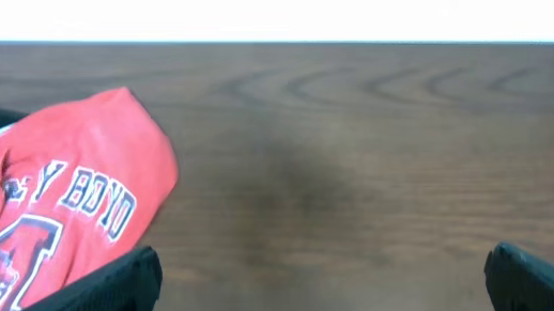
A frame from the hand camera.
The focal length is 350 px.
how much further does the gripper need to advance to be level with the red T-shirt at [78, 170]
In inches, please.
9.6 inches
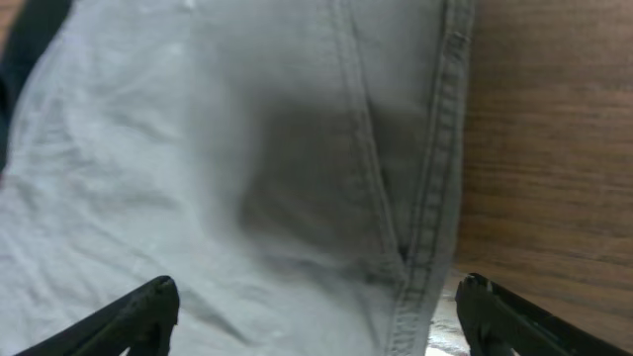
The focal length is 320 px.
how much further does the gripper need to advance to be level with the black garment at [41, 19]
In inches, please.
6.8 inches
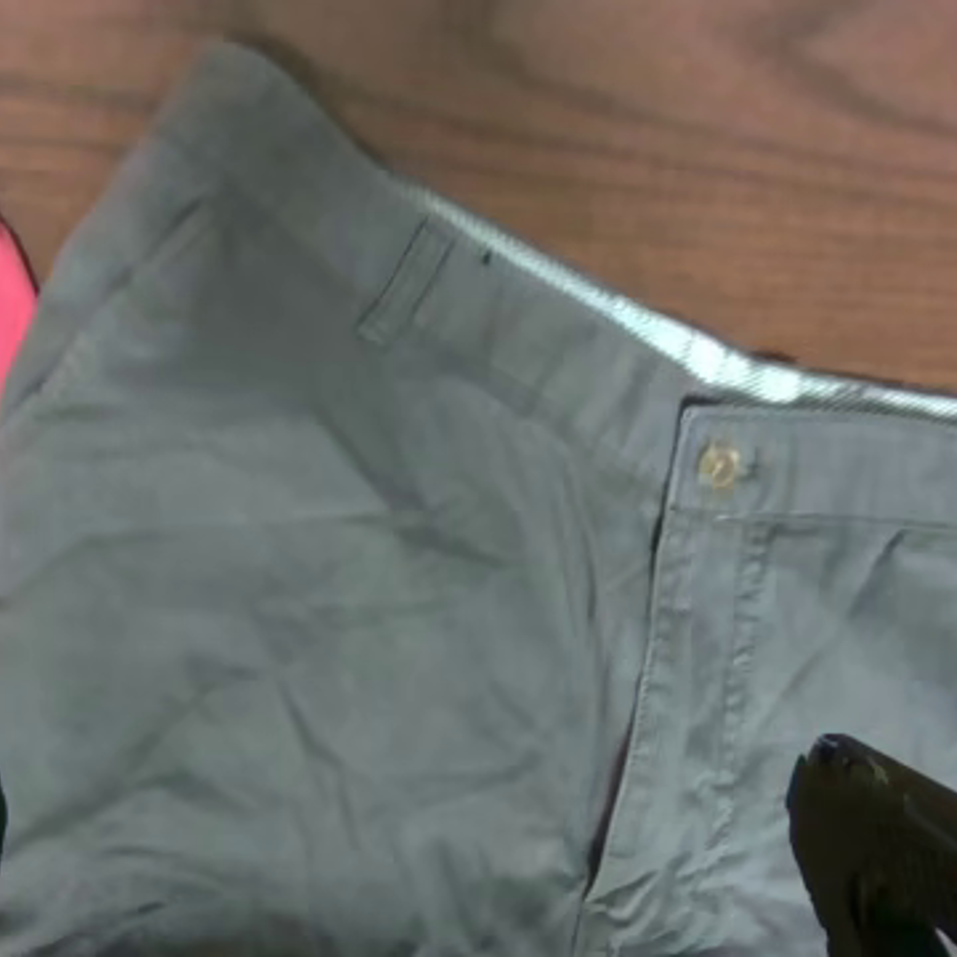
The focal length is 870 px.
how much further does the gripper need to advance to be level with the grey shorts at [442, 567]
In inches, please.
7.2 inches
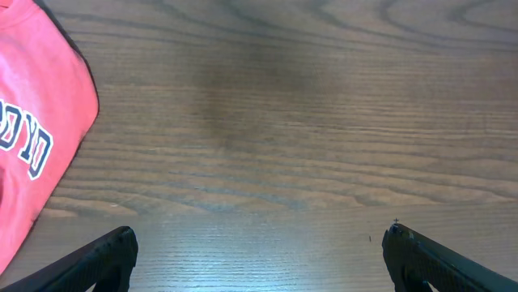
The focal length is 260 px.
how much further does the gripper need to advance to be level with the red T-shirt at [47, 90]
In inches, please.
7.6 inches
